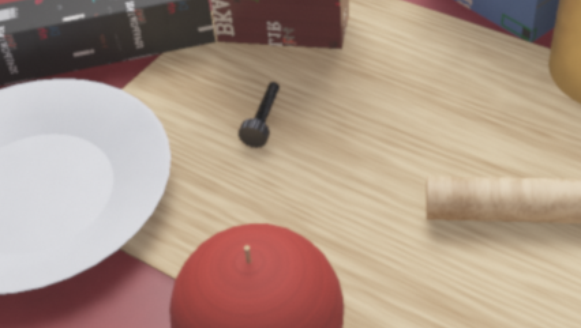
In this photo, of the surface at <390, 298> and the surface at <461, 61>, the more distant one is the surface at <461, 61>.
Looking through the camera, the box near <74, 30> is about 606 mm away.
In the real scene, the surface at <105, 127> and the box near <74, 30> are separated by 78 mm, point to point.
